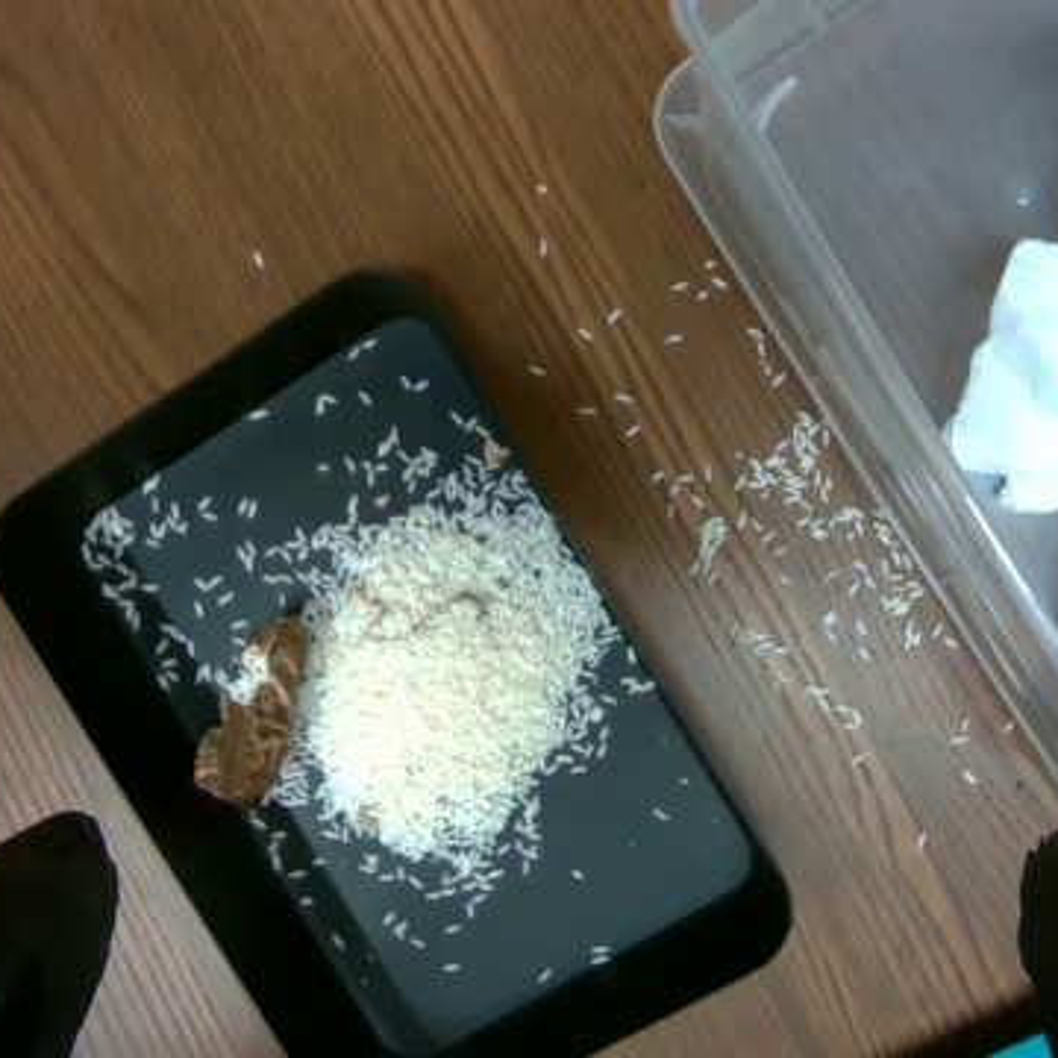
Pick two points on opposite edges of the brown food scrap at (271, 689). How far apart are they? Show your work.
Real size ≈ 6.7 cm
Edges: (220, 798), (301, 629)
Size in pixels = √((301 − 220)² + (798 − 629)²) = 187 px
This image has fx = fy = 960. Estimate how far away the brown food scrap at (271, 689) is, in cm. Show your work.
Distance from the camera = focal length × real size ÷ size in pixels = 960 × 6.7 ÷ 187 = 34.4 cm
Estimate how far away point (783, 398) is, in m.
0.34
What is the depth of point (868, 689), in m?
0.35
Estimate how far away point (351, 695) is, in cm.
36.3
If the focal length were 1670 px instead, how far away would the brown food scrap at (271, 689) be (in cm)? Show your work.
Distance from the camera = focal length × real size ÷ size in pixels = 1670 × 6.7 ÷ 187 = 59.8 cm
